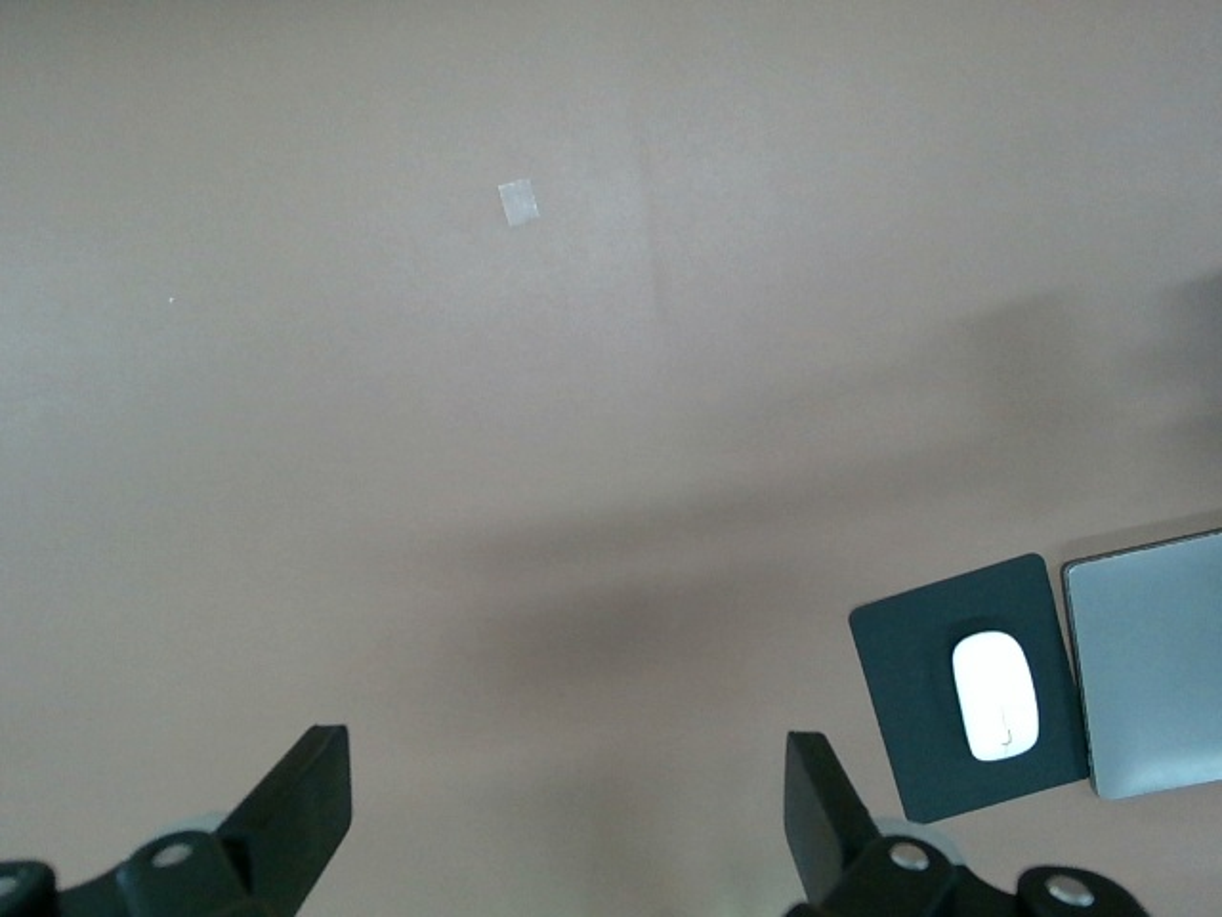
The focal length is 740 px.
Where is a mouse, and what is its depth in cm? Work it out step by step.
Position in the image: (995, 686)
Endpoints: (958, 702), (1033, 687)
Span in the image = √((1033 - 958)² + (702 - 687)²) = 76 px
Actual span ≈ 6.0 cm
Distance from the camera = focal length · actual span / span in the image = 740 · 6.0 / 76 = 58.4 cm
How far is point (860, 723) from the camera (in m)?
0.61
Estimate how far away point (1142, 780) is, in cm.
60.6
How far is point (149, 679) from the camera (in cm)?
61.4
